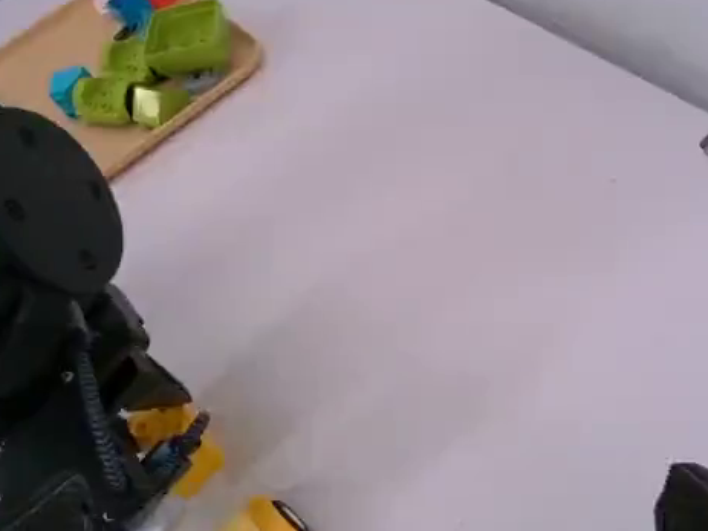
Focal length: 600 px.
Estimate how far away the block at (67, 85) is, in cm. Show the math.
True size: about 3.9 cm
Edge pixels: (60, 107), (74, 66)
Size in pixels = sqrt((74 - 60)^2 + (107 - 66)^2) = 43 px
Depth = focal length * true size / size in pixels = 600 * 3.9 / 43 = 54.4 cm
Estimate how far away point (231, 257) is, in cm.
43.4
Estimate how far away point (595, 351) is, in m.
0.344
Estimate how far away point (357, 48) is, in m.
0.522
